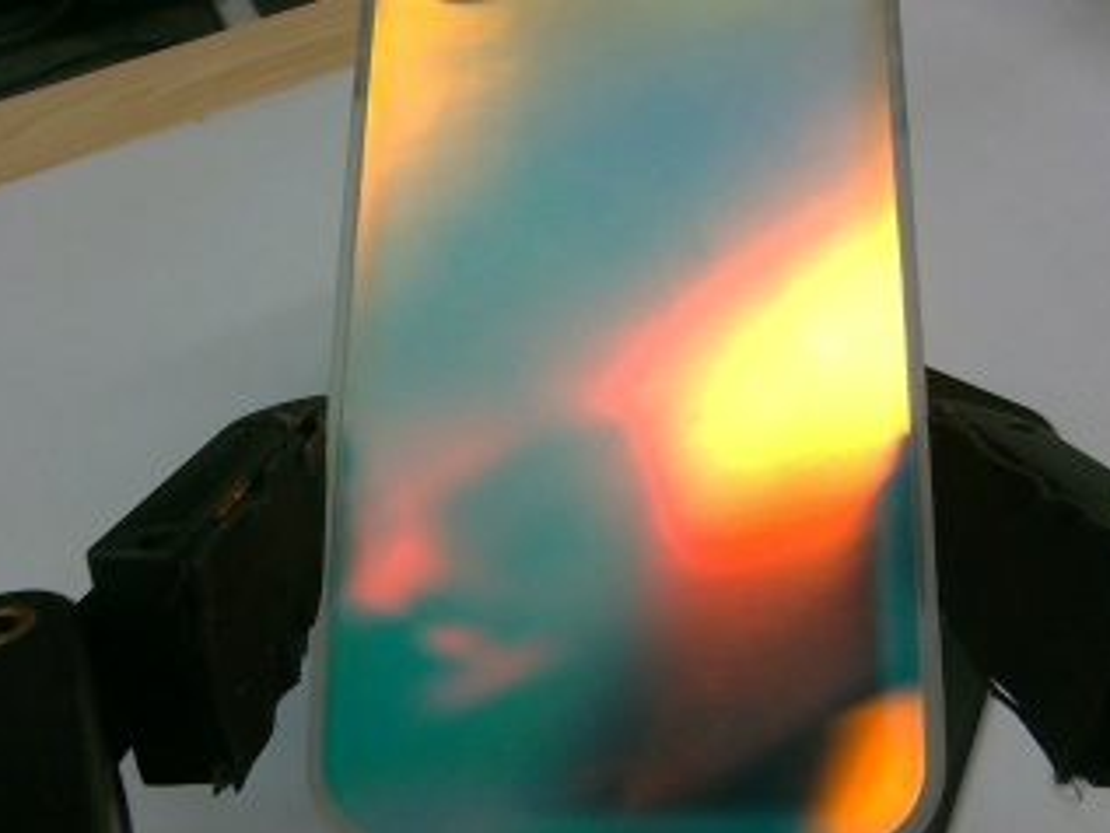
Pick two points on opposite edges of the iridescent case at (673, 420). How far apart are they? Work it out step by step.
True span ≈ 6.4 cm
Endpoints: (337, 420), (922, 420)
Span in pixels = 922 - 337 = 585 px
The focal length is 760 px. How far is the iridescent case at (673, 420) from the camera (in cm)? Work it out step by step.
Depth = focal length * true span / span in pixels = 760 * 6.4 / 585 = 8.3 cm
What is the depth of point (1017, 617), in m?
0.077
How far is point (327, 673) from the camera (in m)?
0.081
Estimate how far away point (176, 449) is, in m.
0.224
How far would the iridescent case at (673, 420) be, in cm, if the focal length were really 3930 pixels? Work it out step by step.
Depth = focal length * true span / span in pixels = 3930 * 6.4 / 585 = 43.0 cm
